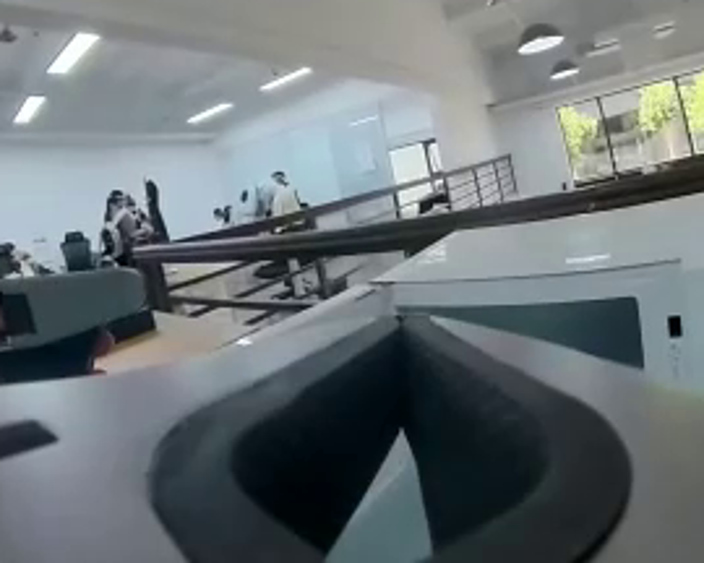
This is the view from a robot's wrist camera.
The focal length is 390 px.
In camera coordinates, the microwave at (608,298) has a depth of one foot.
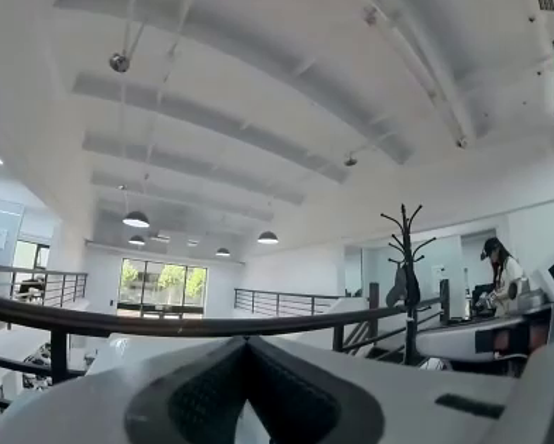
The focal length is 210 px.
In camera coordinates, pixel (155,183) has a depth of fifteen feet.
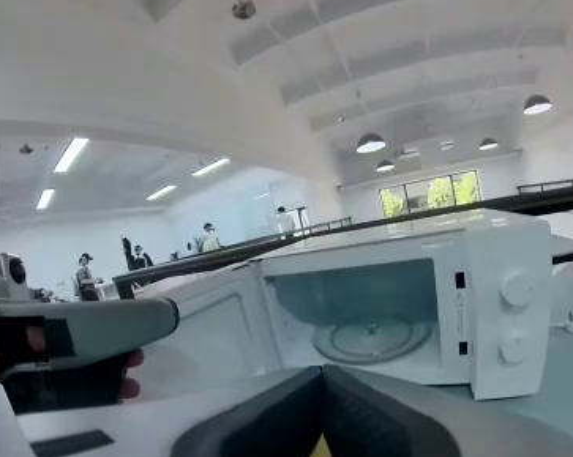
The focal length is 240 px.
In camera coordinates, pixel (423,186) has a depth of eighteen feet.
